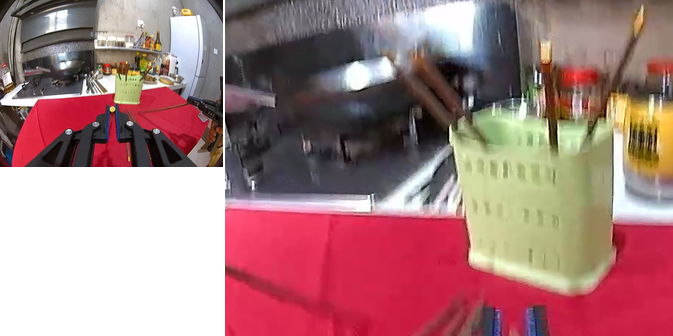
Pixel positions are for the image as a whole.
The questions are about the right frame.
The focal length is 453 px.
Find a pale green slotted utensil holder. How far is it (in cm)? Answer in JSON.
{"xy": [534, 208], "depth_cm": 38.3}
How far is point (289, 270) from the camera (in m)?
0.470
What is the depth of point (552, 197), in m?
0.368
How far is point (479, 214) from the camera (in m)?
0.426
